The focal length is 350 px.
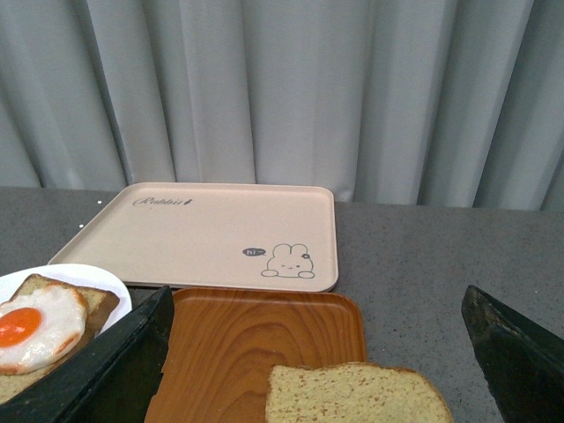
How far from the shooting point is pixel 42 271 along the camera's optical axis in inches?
16.34

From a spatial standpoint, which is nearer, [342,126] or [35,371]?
[35,371]

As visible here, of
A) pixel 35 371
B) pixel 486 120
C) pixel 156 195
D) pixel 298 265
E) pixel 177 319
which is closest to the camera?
pixel 35 371

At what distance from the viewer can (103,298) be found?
1.177ft

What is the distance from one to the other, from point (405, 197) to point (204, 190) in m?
0.363

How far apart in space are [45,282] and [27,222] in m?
0.258

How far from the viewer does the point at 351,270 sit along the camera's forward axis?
1.522 feet

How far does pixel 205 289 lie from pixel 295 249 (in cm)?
14.2

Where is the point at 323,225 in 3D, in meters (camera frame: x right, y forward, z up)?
(0.064, 0.548, -0.015)

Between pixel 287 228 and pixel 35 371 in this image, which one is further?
pixel 287 228

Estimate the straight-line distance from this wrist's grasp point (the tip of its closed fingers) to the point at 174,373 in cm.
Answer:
28.9

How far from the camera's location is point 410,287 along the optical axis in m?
0.434

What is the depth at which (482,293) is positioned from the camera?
0.301ft

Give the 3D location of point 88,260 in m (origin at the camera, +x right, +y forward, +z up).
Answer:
(-0.271, 0.486, -0.062)

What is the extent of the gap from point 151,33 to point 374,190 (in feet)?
1.463

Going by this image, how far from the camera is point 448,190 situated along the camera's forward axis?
620 millimetres

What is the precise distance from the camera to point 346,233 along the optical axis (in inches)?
20.92

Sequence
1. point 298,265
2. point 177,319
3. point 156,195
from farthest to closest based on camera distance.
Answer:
point 156,195, point 298,265, point 177,319

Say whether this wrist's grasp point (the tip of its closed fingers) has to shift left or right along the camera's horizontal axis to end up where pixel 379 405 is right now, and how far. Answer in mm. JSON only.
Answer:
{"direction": "right", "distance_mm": 67}

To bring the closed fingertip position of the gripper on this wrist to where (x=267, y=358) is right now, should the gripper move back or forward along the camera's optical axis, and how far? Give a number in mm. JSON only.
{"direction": "forward", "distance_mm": 248}

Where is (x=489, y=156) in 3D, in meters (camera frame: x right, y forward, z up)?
(0.352, 0.593, 0.101)

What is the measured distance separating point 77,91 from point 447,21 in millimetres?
566

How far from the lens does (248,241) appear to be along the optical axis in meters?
0.518

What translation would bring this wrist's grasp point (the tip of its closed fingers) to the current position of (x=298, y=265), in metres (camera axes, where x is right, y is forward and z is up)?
(0.013, 0.368, -0.044)

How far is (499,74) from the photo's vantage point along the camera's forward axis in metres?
0.497

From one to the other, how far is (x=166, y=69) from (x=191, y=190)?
208mm

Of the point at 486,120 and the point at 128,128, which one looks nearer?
the point at 486,120
